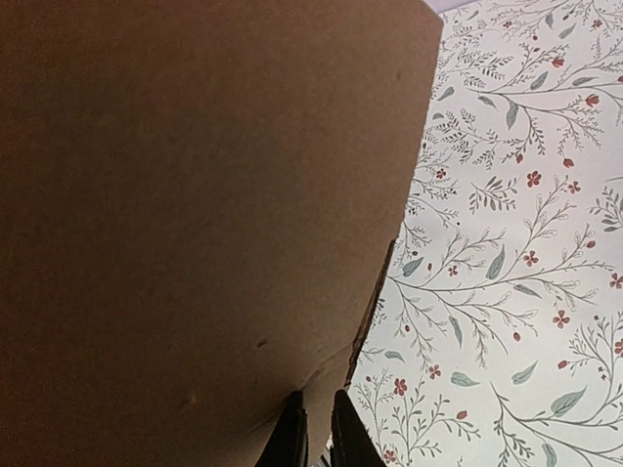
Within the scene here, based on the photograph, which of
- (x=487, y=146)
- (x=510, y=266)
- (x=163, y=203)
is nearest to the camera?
(x=163, y=203)

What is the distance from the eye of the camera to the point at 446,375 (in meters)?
0.278

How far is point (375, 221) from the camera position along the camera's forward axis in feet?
0.282

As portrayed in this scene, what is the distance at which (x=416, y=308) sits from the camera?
34.4 centimetres

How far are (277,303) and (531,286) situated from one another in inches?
10.17

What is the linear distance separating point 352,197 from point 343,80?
27mm

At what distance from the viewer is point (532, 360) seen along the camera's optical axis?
0.702 ft

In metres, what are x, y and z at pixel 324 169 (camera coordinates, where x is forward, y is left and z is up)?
(0.066, -0.003, 0.013)

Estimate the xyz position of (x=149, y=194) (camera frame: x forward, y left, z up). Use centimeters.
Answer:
(4.6, 2.4, 0.6)

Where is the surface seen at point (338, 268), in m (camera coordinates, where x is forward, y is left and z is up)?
(0.083, -0.007, -0.009)

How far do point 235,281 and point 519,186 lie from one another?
0.313 m

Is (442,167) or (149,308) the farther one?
(442,167)

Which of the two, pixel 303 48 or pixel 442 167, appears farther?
pixel 442 167

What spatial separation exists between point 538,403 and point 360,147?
0.255m

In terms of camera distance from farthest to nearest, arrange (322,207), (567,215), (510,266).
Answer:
1. (510,266)
2. (567,215)
3. (322,207)

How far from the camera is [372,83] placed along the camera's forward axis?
6.5cm

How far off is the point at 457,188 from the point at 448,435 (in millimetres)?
261

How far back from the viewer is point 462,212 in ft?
1.102

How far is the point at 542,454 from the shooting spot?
0.170m

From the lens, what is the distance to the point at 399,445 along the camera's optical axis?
0.283 metres

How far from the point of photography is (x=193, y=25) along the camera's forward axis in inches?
1.55

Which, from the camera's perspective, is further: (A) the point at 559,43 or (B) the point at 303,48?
(A) the point at 559,43
